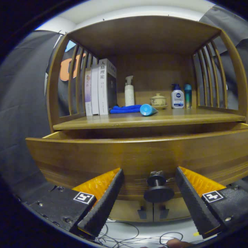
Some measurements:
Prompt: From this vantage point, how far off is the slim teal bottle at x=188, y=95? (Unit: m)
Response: ~0.467 m.

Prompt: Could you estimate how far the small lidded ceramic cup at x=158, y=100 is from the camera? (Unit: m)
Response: ~0.452 m.

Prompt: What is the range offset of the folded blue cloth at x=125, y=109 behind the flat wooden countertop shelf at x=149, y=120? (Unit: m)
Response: ~0.214 m.

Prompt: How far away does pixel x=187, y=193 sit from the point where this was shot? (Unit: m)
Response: ~0.075 m.

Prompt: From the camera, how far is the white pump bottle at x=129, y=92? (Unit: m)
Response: ~0.497 m.

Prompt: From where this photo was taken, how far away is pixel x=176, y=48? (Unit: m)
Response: ~0.378 m.

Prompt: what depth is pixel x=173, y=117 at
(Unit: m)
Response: ~0.228 m.

